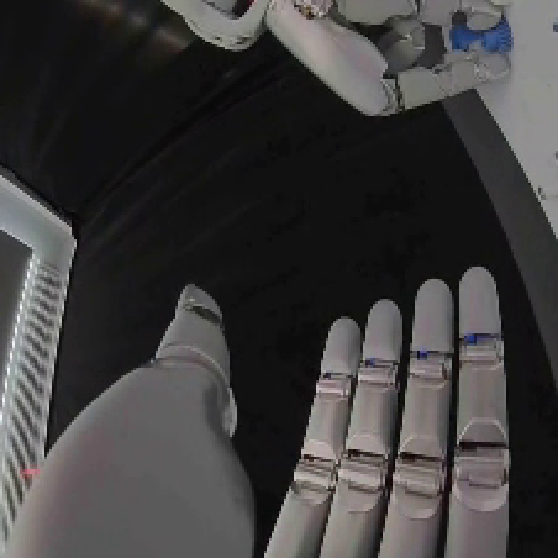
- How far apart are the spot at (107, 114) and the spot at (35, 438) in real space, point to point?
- around 102.9 centimetres
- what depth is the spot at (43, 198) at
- around 136.9 centimetres
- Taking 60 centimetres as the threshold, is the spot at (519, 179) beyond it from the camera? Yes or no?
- no
